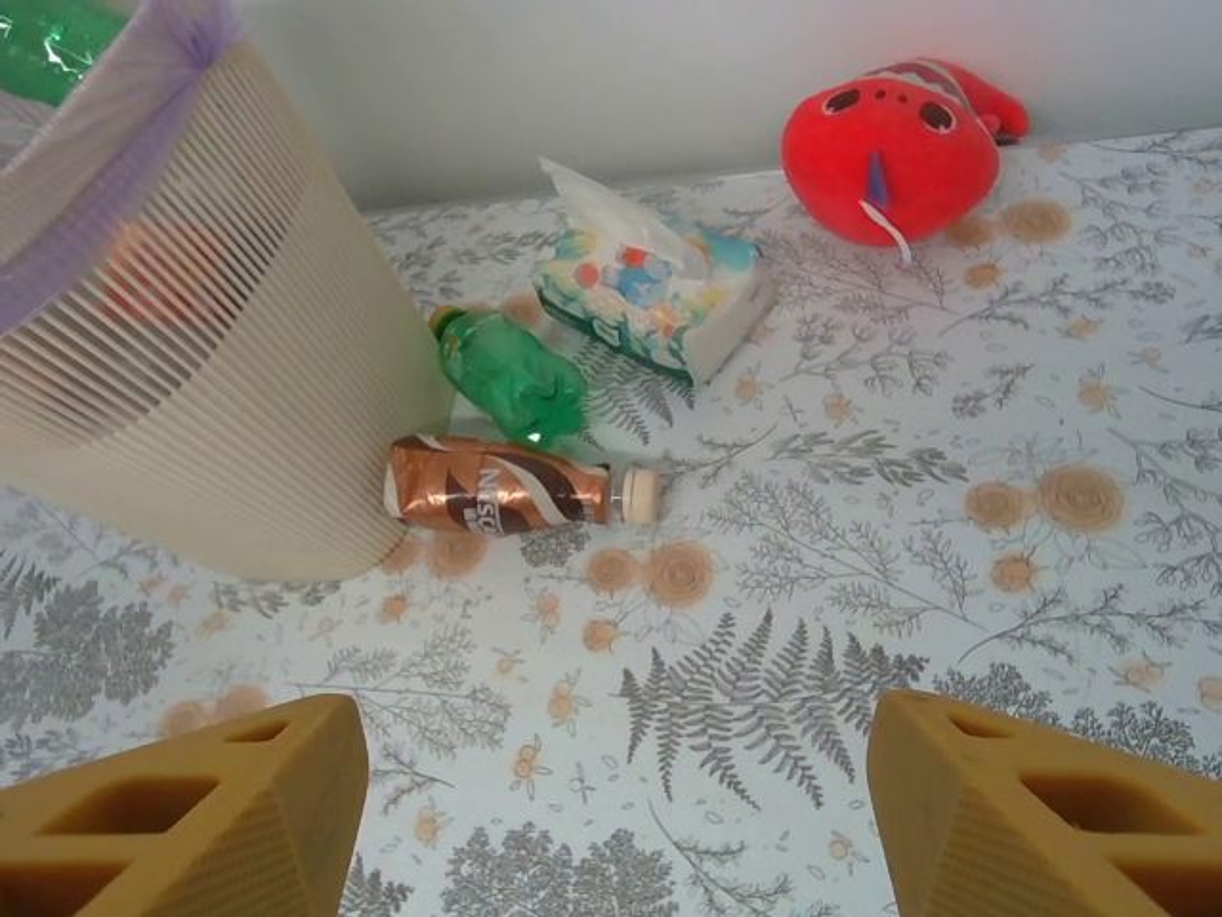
**Question:** Which side of the flat patterned packet at (x=650, y=287), left or right, should a spoon go if it must sit between the flat patterned packet at (x=650, y=287) and the red round toy in the picture?
**Answer:** right

**Question:** Scanning the image from left to right, is the brown bottle at (x=501, y=484) passed before the red round toy?
**Answer:** yes

